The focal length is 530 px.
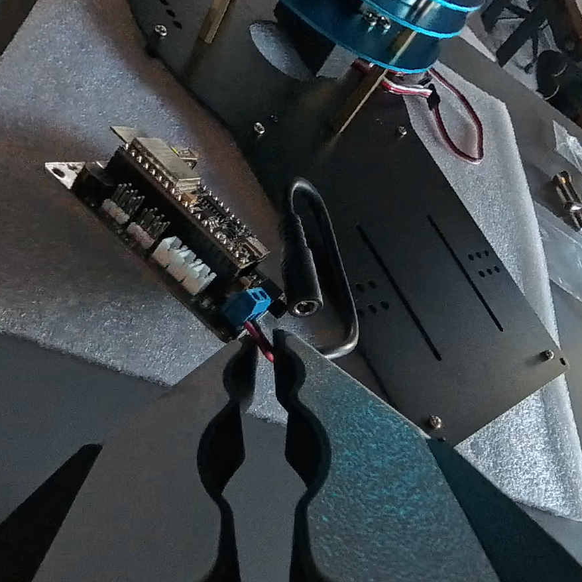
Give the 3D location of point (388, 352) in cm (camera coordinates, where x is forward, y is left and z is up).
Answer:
(20.7, -3.7, -2.6)

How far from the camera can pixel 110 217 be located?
16.3 cm

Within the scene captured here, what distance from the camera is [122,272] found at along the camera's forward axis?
0.571ft

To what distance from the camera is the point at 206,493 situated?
0.080 metres

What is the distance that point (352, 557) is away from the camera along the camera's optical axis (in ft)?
0.226

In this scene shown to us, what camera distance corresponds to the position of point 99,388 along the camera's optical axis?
0.149 meters

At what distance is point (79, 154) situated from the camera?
0.632 feet

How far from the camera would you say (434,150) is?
332mm

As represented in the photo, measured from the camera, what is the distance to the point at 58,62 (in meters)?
0.212

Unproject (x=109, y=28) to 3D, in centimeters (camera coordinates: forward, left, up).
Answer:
(23.9, 7.5, 10.3)

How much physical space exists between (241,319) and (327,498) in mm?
79
